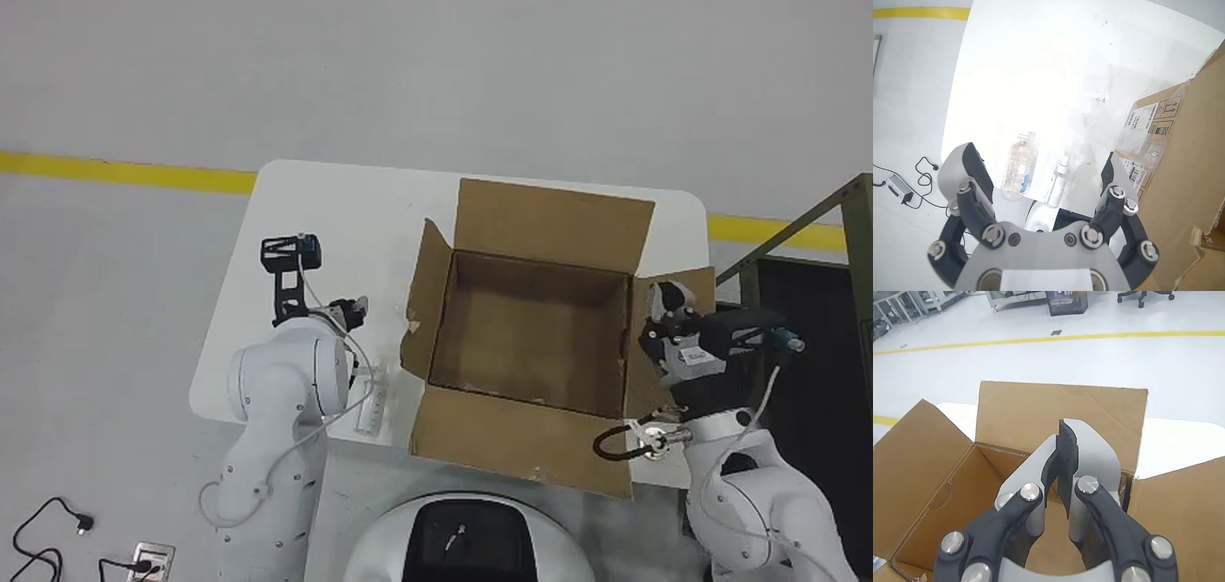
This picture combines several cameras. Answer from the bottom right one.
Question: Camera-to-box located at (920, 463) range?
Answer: Roughly 1 foot.

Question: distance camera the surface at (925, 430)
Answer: Depth: 1 foot.

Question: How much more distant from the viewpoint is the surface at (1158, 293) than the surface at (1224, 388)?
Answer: It's 4 feet farther away.

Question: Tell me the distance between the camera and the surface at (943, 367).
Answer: The camera is 8 feet from the surface at (943, 367).

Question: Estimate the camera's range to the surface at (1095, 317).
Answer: About 8 feet.

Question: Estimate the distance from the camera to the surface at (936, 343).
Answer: Close to 10 feet.

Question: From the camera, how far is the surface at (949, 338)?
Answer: The camera is 11 feet from the surface at (949, 338).

